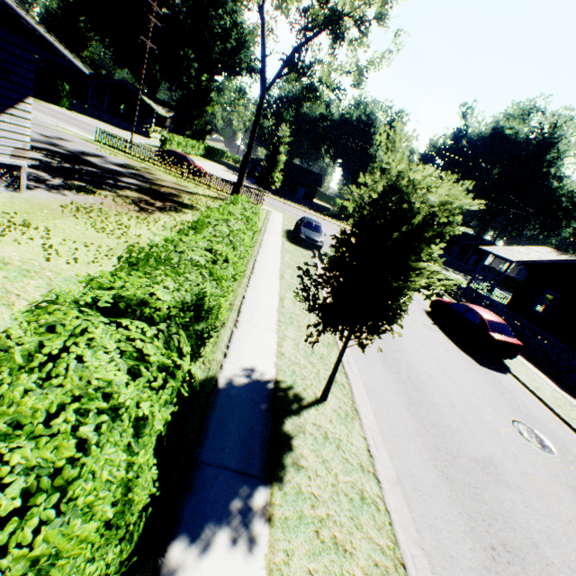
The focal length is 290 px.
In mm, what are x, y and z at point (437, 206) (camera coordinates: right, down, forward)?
(2669, -1451, 5129)

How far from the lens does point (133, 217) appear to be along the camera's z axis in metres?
12.0

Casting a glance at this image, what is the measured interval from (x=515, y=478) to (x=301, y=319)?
20.8 feet

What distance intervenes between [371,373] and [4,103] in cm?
1332

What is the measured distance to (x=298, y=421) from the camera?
5.38m

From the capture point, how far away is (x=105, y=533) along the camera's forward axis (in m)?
2.14

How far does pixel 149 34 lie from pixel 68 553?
110 feet

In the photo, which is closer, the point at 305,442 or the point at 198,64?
the point at 305,442

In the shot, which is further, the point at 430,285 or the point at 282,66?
the point at 282,66

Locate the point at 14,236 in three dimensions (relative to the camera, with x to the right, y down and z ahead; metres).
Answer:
(-7.06, -1.34, 7.45)

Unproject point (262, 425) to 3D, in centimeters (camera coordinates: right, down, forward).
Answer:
(-45, 238, 500)

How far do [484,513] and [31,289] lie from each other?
981 cm

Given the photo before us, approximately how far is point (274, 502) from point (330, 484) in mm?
1020

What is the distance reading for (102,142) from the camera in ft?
80.8

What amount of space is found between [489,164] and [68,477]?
287ft

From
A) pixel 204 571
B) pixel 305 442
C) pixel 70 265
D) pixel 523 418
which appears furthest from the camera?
pixel 523 418

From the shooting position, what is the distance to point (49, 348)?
226cm

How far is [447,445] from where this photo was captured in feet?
21.6

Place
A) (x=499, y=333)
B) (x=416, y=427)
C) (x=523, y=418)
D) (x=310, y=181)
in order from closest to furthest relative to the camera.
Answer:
(x=416, y=427), (x=523, y=418), (x=499, y=333), (x=310, y=181)

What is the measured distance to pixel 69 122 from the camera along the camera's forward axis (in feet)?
96.6

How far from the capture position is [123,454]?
81.3 inches

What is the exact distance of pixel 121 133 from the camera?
130 ft

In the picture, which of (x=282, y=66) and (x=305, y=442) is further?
(x=282, y=66)
